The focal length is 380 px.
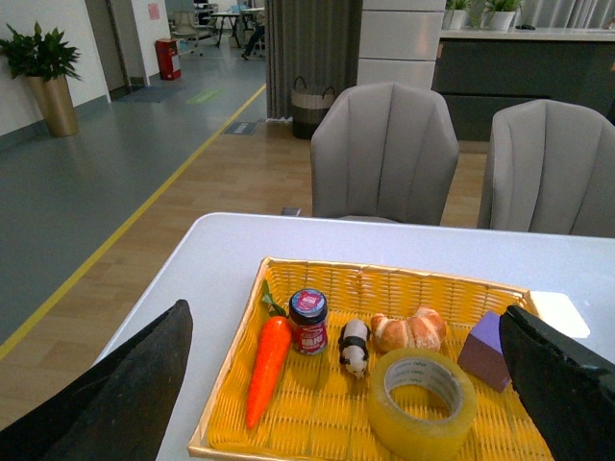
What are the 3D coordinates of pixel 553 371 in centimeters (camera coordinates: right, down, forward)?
(5.2, 2.8, 7.9)

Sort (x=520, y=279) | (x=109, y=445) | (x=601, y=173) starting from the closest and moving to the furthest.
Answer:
(x=109, y=445), (x=520, y=279), (x=601, y=173)

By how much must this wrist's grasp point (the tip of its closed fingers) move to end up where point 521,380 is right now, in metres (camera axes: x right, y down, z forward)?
(0.042, 0.013, -0.012)

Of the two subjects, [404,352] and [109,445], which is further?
[404,352]

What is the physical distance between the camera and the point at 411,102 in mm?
1032

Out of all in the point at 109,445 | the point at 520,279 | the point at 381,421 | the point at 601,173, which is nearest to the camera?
the point at 109,445

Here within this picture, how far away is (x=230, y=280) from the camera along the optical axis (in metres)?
0.659

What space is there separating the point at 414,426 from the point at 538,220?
2.950 ft

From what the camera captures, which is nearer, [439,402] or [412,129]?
[439,402]

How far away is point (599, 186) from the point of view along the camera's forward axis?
993mm

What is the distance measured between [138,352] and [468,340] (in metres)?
0.456

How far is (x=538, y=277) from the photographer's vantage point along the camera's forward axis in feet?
2.194

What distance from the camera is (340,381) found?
0.467 meters

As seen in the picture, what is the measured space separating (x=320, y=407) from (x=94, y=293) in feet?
5.148

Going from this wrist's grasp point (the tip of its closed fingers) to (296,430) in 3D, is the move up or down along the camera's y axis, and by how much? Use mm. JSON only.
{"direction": "down", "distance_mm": 190}

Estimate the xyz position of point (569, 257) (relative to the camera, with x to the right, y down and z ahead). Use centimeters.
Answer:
(50.0, 4.3, 72.3)

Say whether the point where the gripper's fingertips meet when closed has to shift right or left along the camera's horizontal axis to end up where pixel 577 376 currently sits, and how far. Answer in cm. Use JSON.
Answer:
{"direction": "right", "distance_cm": 4.3}

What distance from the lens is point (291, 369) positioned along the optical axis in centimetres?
48.1

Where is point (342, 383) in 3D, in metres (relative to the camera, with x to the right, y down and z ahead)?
(0.044, 0.180, 0.464)

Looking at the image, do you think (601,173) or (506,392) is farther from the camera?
(601,173)

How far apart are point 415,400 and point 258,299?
8.99 inches

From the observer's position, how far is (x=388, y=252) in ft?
2.419

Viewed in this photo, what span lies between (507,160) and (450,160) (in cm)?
13.9

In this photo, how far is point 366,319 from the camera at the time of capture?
0.552m

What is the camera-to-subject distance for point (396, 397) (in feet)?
1.482

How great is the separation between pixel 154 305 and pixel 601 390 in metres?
0.617

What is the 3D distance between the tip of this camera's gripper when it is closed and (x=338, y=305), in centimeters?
47.3
